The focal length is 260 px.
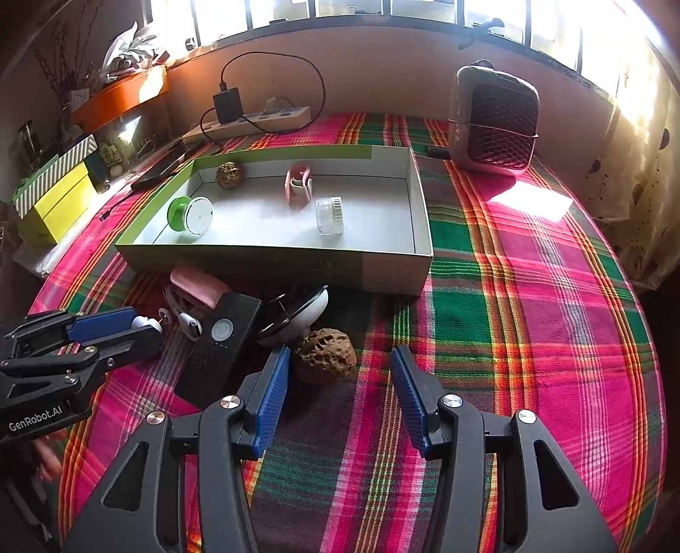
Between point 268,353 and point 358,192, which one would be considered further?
point 358,192

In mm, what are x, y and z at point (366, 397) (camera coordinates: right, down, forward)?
(14, 56, 121)

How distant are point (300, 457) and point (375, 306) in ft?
0.311

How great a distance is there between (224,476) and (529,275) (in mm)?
216

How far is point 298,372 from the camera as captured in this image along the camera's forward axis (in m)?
0.116

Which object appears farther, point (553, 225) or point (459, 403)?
point (553, 225)

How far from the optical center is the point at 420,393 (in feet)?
0.264

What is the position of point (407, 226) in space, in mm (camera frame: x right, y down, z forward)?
(55, -46, 196)

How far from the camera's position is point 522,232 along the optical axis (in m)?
0.195

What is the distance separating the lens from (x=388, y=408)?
11.7 centimetres

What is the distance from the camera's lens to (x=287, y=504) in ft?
0.287

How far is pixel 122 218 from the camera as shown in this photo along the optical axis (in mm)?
260

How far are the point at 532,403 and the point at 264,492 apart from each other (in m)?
0.148

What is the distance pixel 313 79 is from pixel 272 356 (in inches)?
20.91

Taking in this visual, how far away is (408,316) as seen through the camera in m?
0.149

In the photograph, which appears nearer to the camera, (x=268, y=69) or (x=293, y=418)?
(x=293, y=418)

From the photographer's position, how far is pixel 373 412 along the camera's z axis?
0.116m
